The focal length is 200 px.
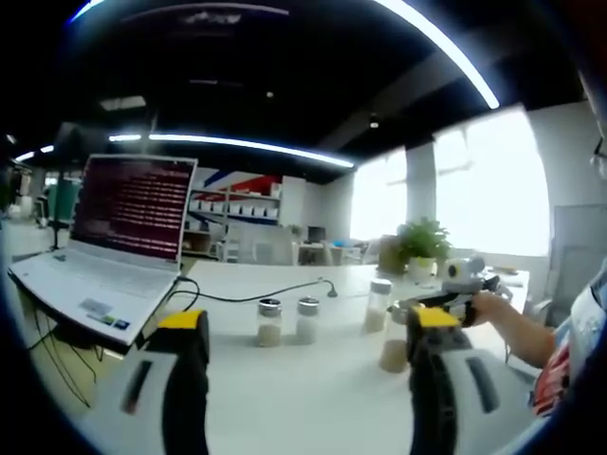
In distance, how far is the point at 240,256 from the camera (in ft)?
4.741

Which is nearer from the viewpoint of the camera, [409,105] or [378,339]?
[378,339]

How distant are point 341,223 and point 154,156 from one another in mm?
4687

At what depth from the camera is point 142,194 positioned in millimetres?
309

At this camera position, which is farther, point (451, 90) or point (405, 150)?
point (405, 150)

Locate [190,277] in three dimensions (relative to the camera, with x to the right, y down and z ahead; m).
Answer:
(-0.481, 0.211, 0.684)

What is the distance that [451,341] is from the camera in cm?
6.5

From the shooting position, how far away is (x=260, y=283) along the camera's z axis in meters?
0.772

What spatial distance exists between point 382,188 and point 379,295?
358.4 cm

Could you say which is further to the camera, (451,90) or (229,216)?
(229,216)

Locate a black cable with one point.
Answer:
(243,300)

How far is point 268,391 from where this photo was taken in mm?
199

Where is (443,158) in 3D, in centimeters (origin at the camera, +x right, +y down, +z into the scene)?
(200.4, -98.9, 232.3)

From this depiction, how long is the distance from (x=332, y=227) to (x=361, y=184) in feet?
4.932

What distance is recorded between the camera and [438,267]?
3.551 feet

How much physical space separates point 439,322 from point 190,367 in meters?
0.125

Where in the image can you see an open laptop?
(114, 237)

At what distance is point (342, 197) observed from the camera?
195.04 inches

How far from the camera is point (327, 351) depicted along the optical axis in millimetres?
328
